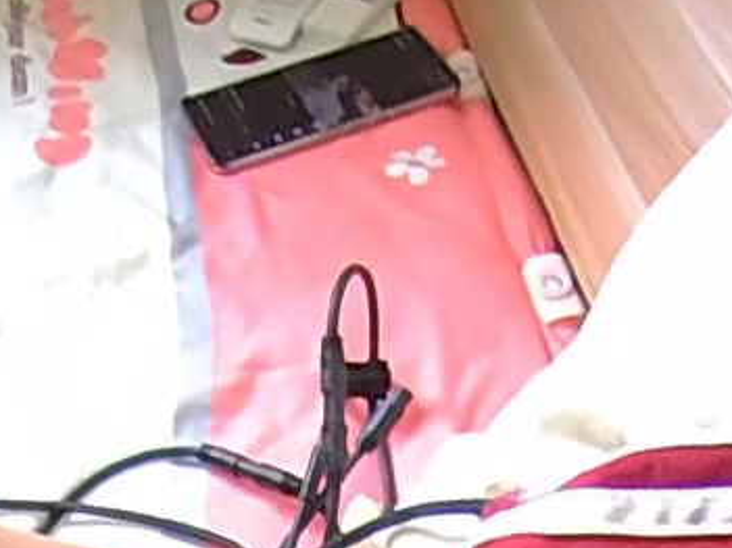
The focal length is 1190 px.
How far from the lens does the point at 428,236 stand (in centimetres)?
65.6

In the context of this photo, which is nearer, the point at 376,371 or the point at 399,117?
the point at 376,371

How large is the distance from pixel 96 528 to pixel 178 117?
308 millimetres

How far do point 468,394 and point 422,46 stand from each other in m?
0.286

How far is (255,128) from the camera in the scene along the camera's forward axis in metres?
0.723

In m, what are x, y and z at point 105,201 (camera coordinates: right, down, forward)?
(-0.152, -0.043, 0.687)

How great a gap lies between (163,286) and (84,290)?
47 millimetres

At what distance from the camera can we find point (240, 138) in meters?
0.723

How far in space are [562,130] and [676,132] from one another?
113 millimetres

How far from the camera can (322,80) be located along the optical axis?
75.3cm

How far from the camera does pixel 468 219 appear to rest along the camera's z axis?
66.4 centimetres

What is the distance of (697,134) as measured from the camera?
535 mm

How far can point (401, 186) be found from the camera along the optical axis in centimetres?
69.2

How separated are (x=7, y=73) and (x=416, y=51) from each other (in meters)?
0.271

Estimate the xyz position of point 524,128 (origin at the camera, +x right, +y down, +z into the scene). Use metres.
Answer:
(0.092, -0.085, 0.698)

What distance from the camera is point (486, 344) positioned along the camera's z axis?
0.602 meters

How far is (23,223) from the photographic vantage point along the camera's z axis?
0.693 m

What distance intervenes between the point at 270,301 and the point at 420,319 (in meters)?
0.082

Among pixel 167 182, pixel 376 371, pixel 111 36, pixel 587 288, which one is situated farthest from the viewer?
pixel 111 36

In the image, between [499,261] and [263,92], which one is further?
[263,92]

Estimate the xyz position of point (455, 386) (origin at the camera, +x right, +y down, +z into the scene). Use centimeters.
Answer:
(4.3, 5.4, 57.7)

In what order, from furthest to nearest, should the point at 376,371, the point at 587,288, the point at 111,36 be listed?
the point at 111,36
the point at 587,288
the point at 376,371

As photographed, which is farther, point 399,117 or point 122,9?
point 122,9
